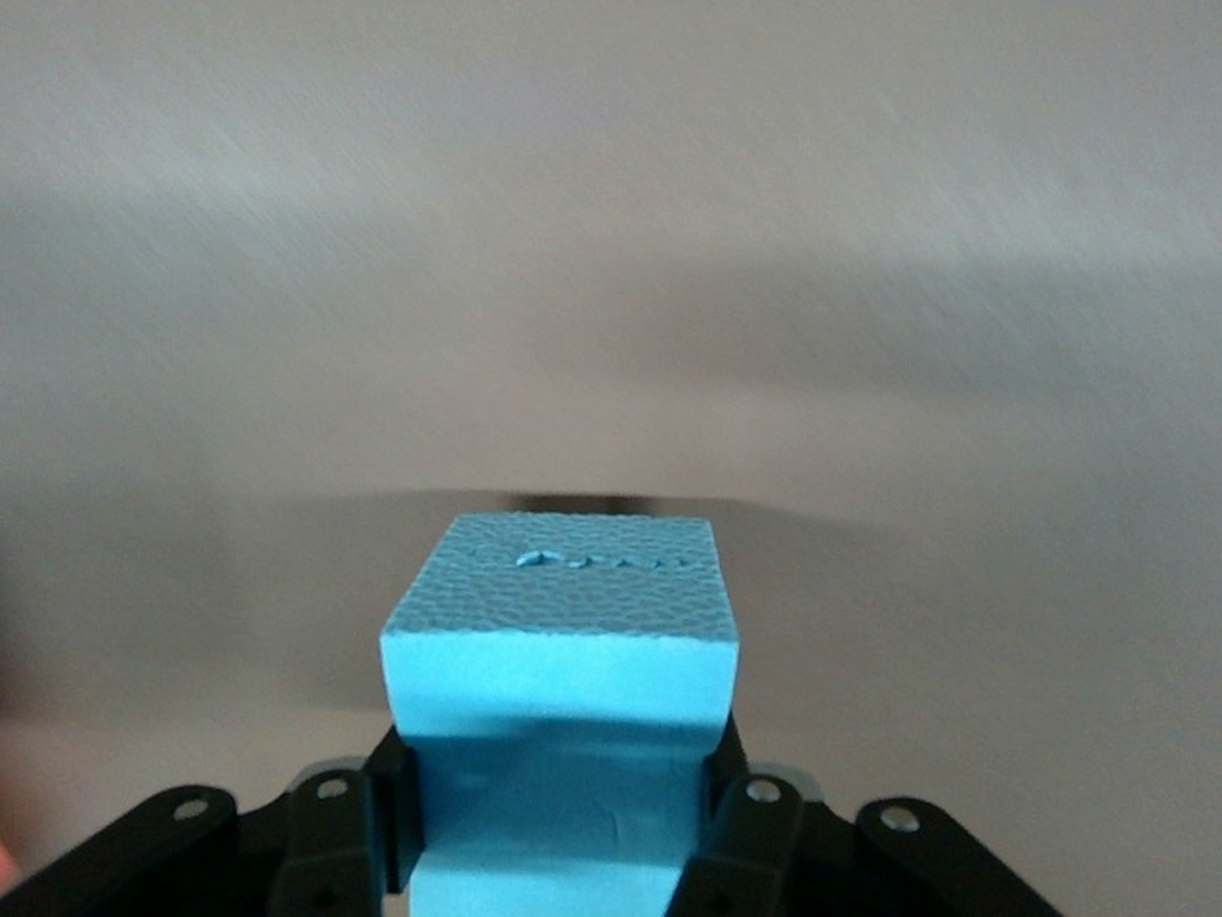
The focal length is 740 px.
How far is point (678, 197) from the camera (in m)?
0.177
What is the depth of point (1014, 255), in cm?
18.0
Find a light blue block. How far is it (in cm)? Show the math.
Pixel: (562, 648)
Edge pixels: (394, 715), (726, 715)
Span in the image = 726 − 394 = 332 px
Physical span ≈ 5.7 cm
Distance = focal length × physical span ÷ span in the image = 740 × 5.7 ÷ 332 = 12.7 cm
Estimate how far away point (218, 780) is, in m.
0.220
